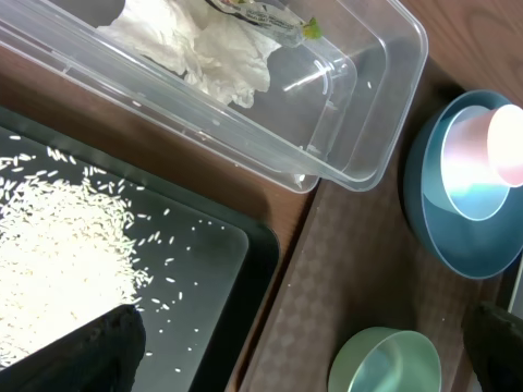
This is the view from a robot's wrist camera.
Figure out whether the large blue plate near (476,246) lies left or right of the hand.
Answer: right
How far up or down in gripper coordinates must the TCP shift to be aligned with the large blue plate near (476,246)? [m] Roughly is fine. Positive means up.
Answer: -0.16
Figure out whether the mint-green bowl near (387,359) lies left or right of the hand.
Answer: right
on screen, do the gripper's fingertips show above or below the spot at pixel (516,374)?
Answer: above
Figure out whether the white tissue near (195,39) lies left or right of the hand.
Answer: left
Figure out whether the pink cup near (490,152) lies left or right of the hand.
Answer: right
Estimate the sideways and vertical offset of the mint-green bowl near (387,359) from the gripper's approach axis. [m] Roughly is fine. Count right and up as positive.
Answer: (0.09, -0.25)
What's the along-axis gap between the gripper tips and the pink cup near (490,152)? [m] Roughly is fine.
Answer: 0.23
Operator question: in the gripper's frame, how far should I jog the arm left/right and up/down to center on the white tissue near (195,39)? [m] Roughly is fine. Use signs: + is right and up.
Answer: (-0.07, 0.06)
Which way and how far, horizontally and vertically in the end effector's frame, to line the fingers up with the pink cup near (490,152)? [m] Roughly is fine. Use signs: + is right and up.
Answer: (0.17, -0.03)
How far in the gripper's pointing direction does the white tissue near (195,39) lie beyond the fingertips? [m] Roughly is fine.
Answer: 0.19
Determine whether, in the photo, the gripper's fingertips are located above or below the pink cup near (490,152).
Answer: below
